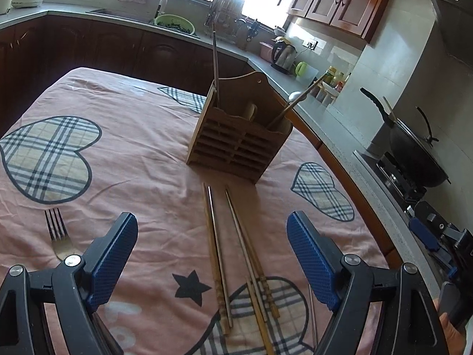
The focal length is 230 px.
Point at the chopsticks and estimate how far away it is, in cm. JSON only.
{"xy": [216, 254], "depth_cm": 29.5}
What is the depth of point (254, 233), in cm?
35.0
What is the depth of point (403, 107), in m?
0.799
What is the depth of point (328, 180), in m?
0.571
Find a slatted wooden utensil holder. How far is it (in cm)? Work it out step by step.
Location: (238, 137)
Edges: (229, 173), (258, 71)
Size in the image = sqrt((258 - 229)**2 + (173 - 71)**2) = 106 px
Physical size ~ 20.8 cm
Distance from the camera = focal length * physical size / size in the image = 230 * 20.8 / 106 = 45.1 cm
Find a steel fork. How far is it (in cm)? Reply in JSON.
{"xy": [59, 234], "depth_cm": 22.9}
